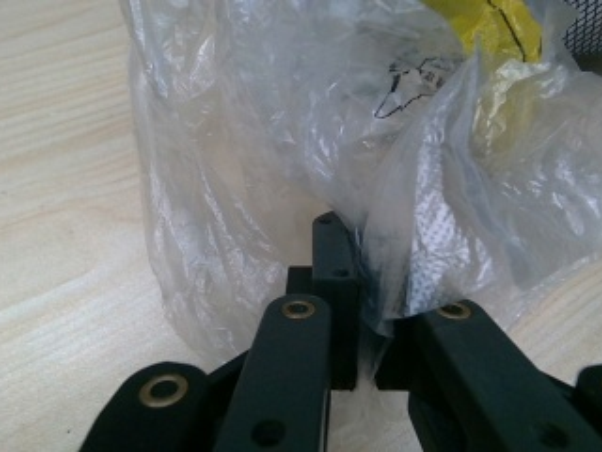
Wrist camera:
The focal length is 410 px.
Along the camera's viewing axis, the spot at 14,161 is 15.1cm out.
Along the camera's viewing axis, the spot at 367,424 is 8.8cm out.
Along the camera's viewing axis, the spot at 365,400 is 8.9cm out.
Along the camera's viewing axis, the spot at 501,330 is 6.7cm out.
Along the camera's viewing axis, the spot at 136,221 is 13.0cm out.
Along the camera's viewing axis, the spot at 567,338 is 12.0cm out.
